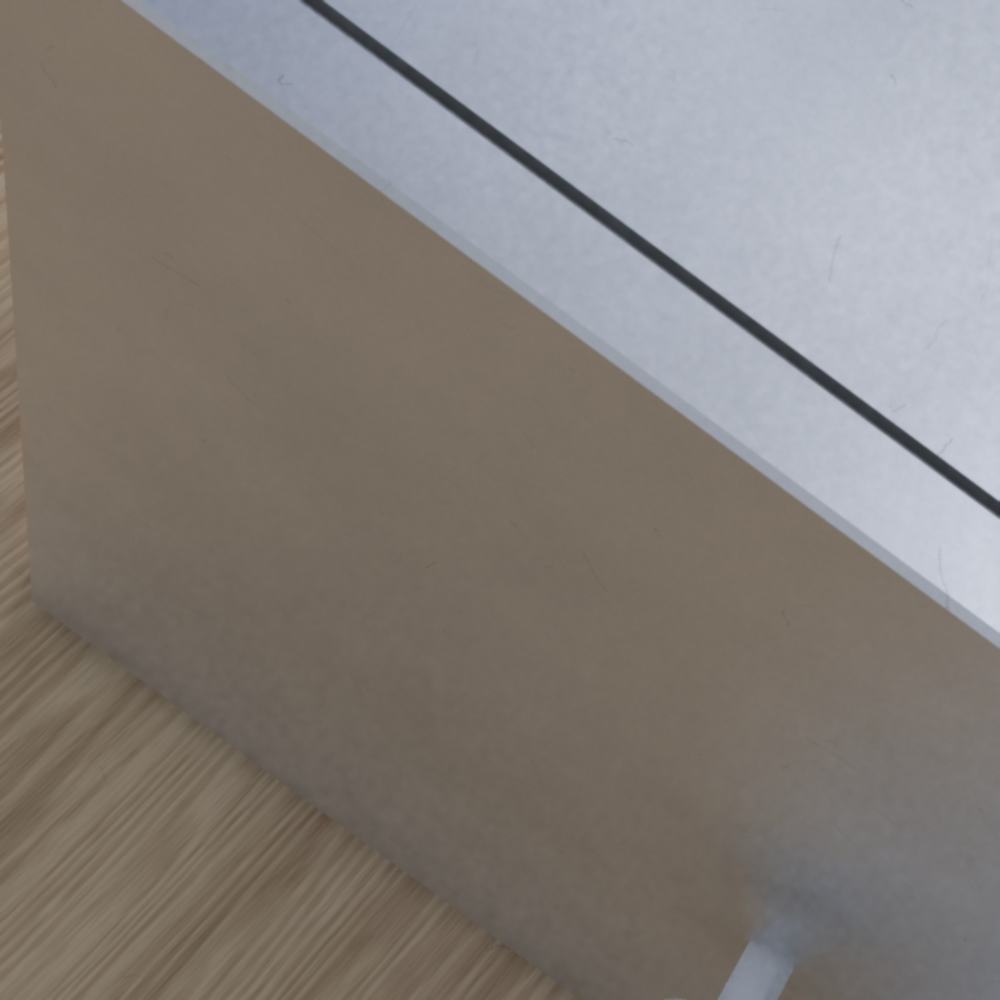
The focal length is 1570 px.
Can you tell how far point (22, 575) is from the camera (centimetres)? No need to be exact. Reply in plain English.
Measured from the camera, point (22, 575) is 45cm away.
Distance, point (29, 151) to point (538, 946) (centimetres)? No need to be exact. Reply in plain English.
The vector from point (29, 151) to point (538, 946) has a length of 28cm.
I'm wondering how far point (22, 575) is from point (154, 288). I need it in centimetres. No need to be exact. Reply in plain English.
Taking depth into account, point (154, 288) and point (22, 575) are 24cm apart.
Between point (667, 683) and point (707, 915), what's the distance (centimetres)? No need to be exact. Reply in plain English.
In the real scene, point (667, 683) and point (707, 915) are separated by 10cm, point to point.
What distance is point (538, 946) from the camera at (centimetres)? No need to be exact. Reply in plain English.
The picture puts point (538, 946) at a depth of 42cm.
which one closer to camera, point (154, 288) or point (952, 365)? Reply in plain English.
Comparing point (154, 288) and point (952, 365), the smaller distance from the camera belongs to point (952, 365).
Hey, which is nearer the camera, point (29, 151) or point (707, 915)? Reply in plain English.
Out of point (29, 151) and point (707, 915), closest to the camera is point (29, 151).
From the camera, how far is point (667, 683) (centimetres)? No need to be exact. Reply in plain English.
Point (667, 683) lies at roughly 23cm from the camera.
